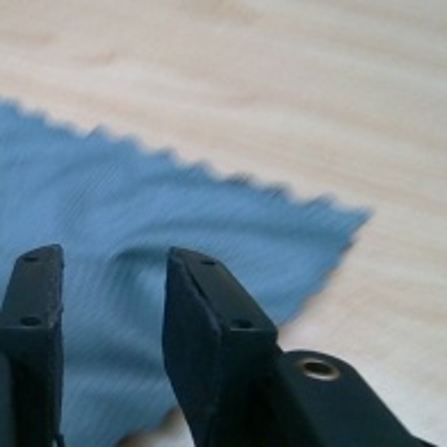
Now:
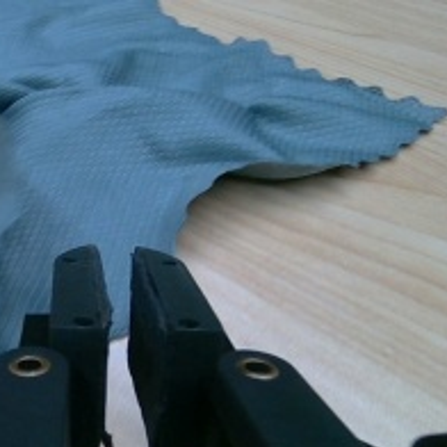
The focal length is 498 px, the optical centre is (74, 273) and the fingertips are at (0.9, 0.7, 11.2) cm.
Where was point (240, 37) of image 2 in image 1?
[99, 125]
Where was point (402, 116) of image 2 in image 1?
[315, 228]
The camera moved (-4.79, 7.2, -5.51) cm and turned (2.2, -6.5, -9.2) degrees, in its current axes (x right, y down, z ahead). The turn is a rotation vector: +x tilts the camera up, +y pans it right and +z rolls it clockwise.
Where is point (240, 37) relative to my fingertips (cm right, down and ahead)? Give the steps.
Same point in image 1: (99, 125)
Lens distortion: small
Corrected for the turn = (99, 125) rotated by (-2.2, 6.5, 9.2) degrees = (177, 154)
Disparity in y = 154 - 37 = 117 px
Pixels from centre = 154 - 273 = -119 px
Depth = (focal length × move down - pixels from centre × move ahead) / disparity = (498 × 7.2 - (-119) × (-5.51)) / 117 = (3585.6 - 655.69) / 117 = 2929.91 / 117 = 25.0 cm
Right of the camera = (x - centre x) × depth / focal length = (240 - 74) × 25.0 / 498 = 8.3 cm
Down from the camera = (y - centre y) × depth / focal length = (37 - 273) × 25.0 / 498 = -11.8 cm
From the fingertips = (right, down, depth) - fingertips = (8.3, -11.8, 25.0) - (0.9, 0.7, 11.2) = (7.4, -12.5, 13.8) cm
Is that point where the fingertips would close? no
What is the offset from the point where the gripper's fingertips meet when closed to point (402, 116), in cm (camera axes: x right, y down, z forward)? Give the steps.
Same point in image 1: (315, 228)
Lens distortion: small
Corrected for the turn = (315, 228) rotated by (-2.2, 6.5, 9.2) degrees = (391, 291)
Disparity in y = 291 - 116 = 175 px
Pixels from centre = 291 - 273 = 18 px
Depth = (focal length × move down - pixels from centre × move ahead) / disparity = (498 × 7.2 - 18 × (-5.51)) / 175 = (3585.6 - (-99.18)) / 175 = 3684.78 / 175 = 21.1 cm
Right of the camera ≈ 14.1 cm
Down from the camera ≈ -6.7 cm
From the fingertips = (right, down, depth) - fingertips = (14.1, -6.7, 21.1) - (0.9, 0.7, 11.2) = (13.2, -7.4, 9.9) cm
Is that point where the fingertips would close? no
